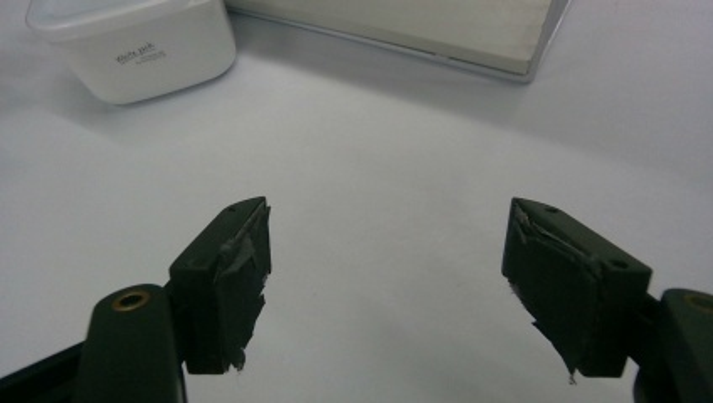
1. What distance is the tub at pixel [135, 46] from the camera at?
It's roughly 22.1 cm from the lens.
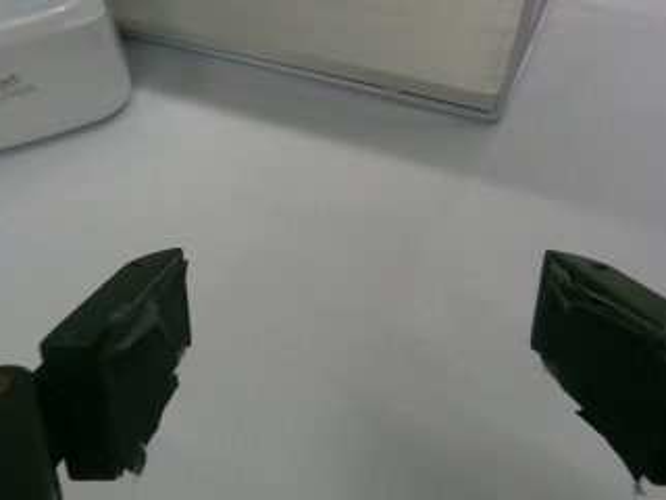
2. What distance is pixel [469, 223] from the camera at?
It's roughly 19.5 cm from the lens.
